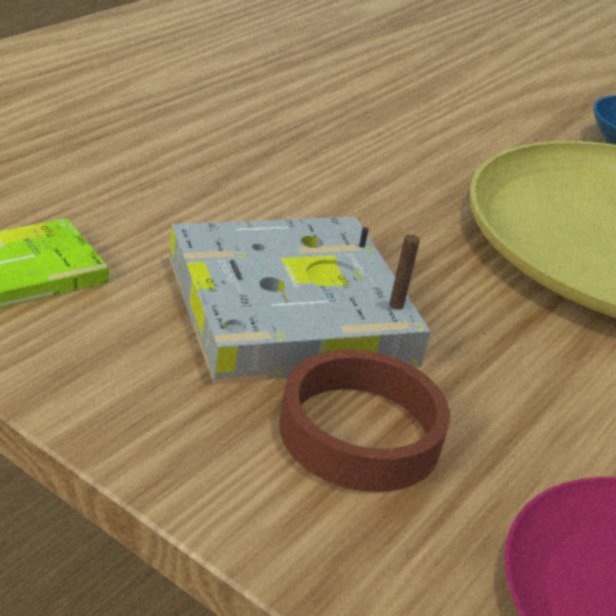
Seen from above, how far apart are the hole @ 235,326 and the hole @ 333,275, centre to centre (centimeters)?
9.0
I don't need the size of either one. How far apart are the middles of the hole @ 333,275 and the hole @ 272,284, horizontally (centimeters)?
4.4
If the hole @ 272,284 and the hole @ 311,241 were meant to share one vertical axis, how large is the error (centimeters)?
6.3
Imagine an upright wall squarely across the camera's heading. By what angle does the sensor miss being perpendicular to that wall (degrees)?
56
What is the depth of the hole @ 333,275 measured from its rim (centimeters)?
0.3
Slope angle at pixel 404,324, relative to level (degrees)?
0
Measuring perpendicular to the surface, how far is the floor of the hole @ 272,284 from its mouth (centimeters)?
0.9
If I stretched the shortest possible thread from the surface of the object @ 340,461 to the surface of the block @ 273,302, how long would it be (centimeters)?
0.7
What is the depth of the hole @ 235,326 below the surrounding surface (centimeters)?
0.4
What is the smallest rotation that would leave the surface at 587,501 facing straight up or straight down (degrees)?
27
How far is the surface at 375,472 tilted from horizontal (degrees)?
90
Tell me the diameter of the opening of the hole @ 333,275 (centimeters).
3.6
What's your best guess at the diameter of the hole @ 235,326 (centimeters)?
1.3
